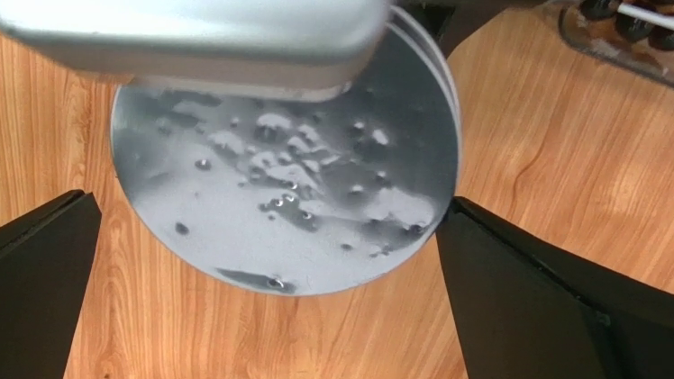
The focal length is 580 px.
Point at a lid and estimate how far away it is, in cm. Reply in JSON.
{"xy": [293, 184], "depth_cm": 14.0}
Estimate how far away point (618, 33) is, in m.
0.21
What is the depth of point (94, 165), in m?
0.26
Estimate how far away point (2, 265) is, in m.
0.10
